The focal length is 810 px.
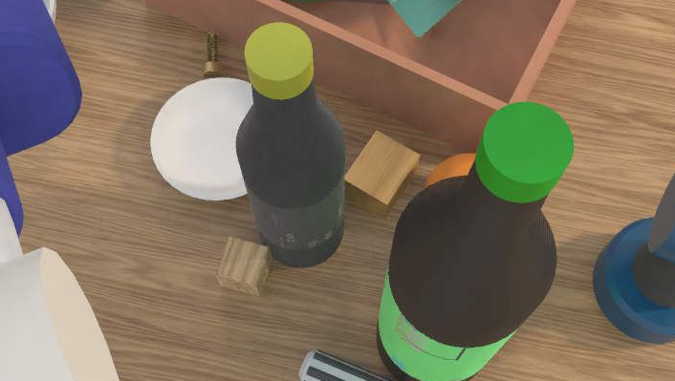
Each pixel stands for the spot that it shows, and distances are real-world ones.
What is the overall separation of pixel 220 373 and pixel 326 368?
0.242 ft

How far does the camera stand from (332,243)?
54.3 cm

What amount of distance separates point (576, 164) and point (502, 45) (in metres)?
0.11

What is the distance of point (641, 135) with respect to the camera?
1.974 ft

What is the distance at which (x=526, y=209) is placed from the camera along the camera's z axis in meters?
0.28

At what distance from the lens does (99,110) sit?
0.61 m

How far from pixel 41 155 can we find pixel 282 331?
0.724 feet

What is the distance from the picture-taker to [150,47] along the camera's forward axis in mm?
631

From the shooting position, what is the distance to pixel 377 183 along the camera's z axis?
0.56 m

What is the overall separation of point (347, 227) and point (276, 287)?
0.07m

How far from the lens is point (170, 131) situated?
592 mm

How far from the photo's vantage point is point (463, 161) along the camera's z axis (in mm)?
535

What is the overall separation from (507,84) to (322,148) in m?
0.24

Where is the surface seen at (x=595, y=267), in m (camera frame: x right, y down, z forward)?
(0.178, 0.053, 0.554)

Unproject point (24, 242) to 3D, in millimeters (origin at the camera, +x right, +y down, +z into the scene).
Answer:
(-218, 36, 571)

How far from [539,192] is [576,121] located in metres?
0.36

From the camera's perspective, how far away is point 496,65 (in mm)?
621

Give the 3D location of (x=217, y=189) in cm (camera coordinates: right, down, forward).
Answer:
(-8.5, -0.1, 57.7)
